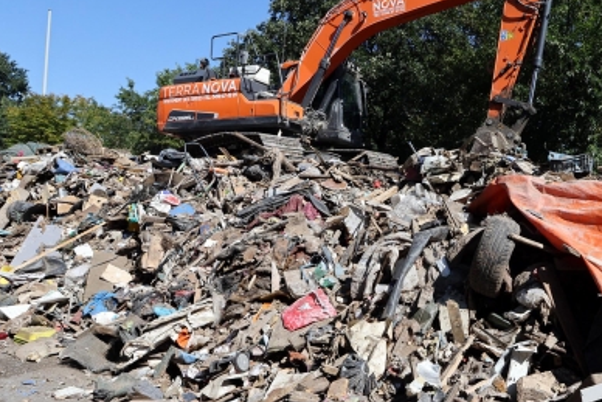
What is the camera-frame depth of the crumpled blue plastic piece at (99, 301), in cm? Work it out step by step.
Edges: (82, 310), (117, 300)
True size across the line of sight ~ 40.2 cm
Size in pixels = sqrt((117 - 82)**2 + (310 - 300)**2) = 36 px
Focal length ~ 670 px
Depth = focal length * true size / size in pixels = 670 * 40.2 / 36 = 748.2 cm
